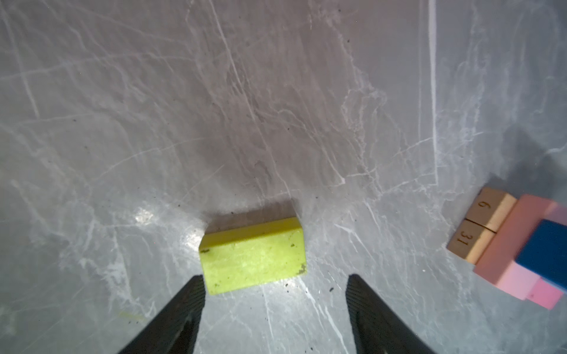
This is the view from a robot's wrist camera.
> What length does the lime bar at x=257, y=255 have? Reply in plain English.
The estimate for the length of the lime bar at x=257, y=255 is 60 mm.
